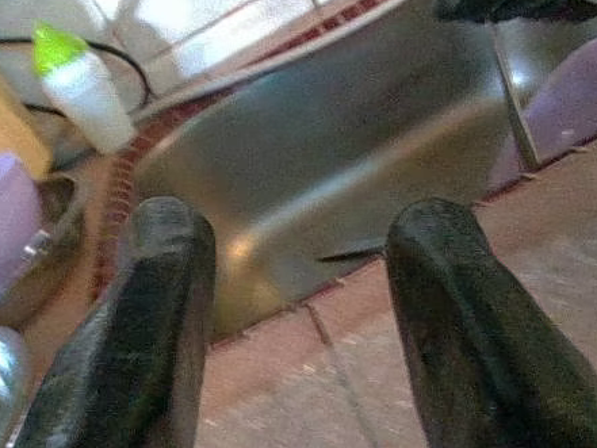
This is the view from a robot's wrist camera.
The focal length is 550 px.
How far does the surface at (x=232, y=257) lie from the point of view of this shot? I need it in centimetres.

approximately 49.4 centimeters

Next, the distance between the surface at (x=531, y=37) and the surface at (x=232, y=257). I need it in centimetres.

approximately 33.2 centimeters

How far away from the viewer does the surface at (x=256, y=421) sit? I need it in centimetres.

approximately 16.1 centimeters

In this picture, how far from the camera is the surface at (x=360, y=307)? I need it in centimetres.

approximately 17.9 centimeters

